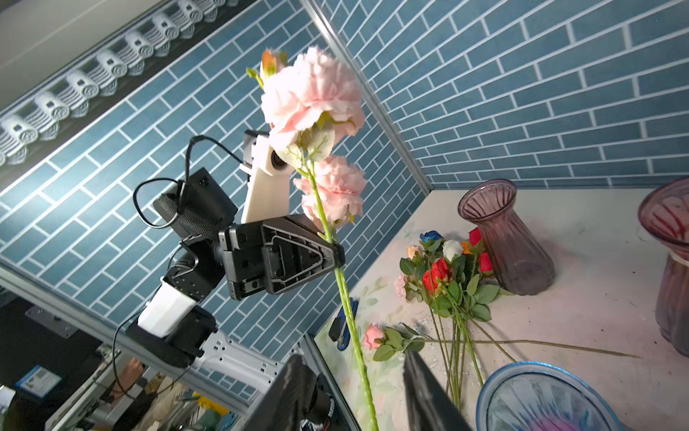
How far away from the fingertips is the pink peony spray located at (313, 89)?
It's 139 mm.
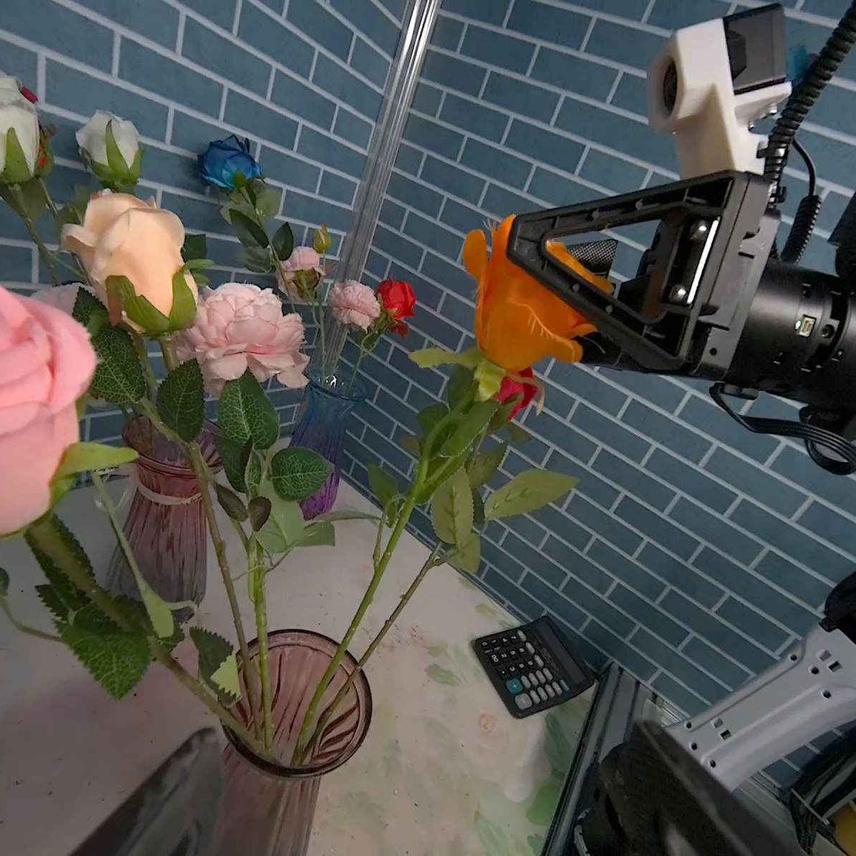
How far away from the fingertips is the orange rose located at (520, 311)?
It's 167 mm.
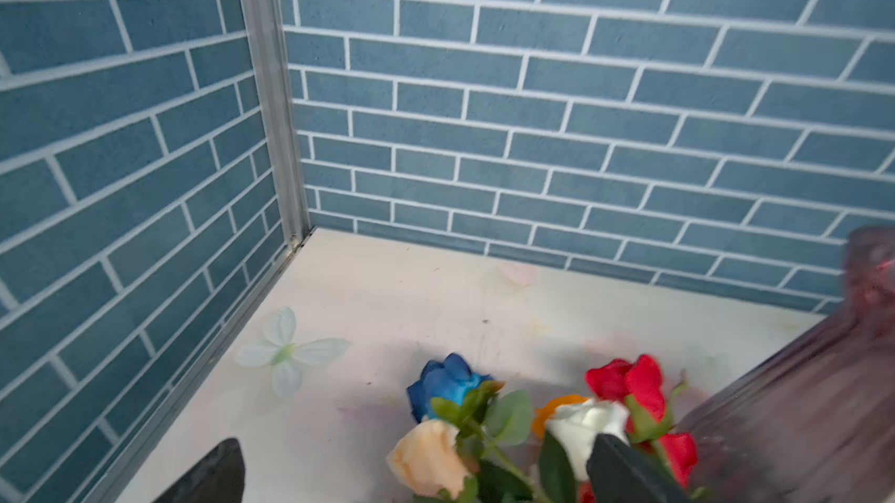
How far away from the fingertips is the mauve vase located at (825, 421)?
It's 270 mm.
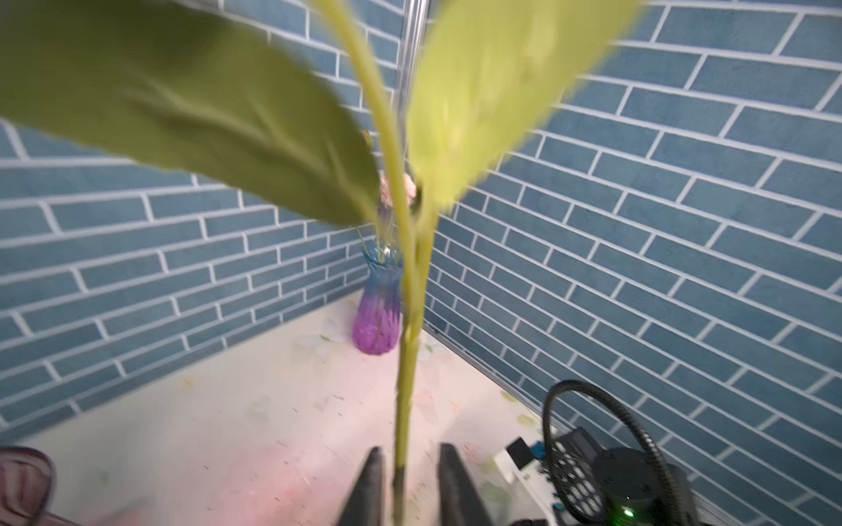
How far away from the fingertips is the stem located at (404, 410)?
It's 44 mm.
